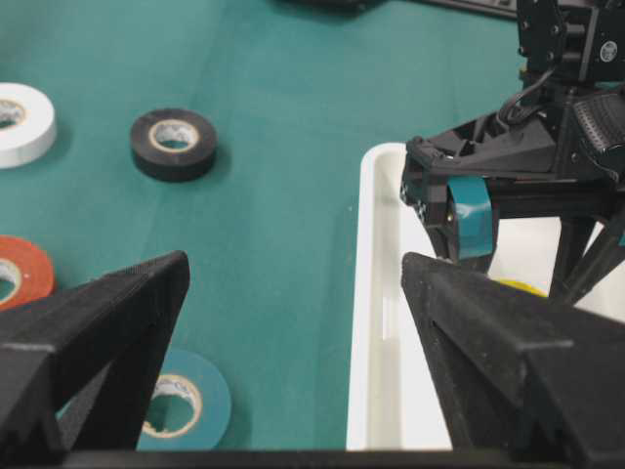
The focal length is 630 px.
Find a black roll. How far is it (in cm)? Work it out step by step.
Location: (161, 161)
Endpoints: (132, 145), (216, 145)
Size in pixels = 216 - 132 = 84 px
Physical size ~ 6.2 cm
Depth = focal length * physical size / size in pixels = 630 * 6.2 / 84 = 46.5 cm
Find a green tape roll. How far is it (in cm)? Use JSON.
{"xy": [191, 378], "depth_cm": 36.0}
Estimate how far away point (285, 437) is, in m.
0.362
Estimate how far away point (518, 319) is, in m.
0.099
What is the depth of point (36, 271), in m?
0.385
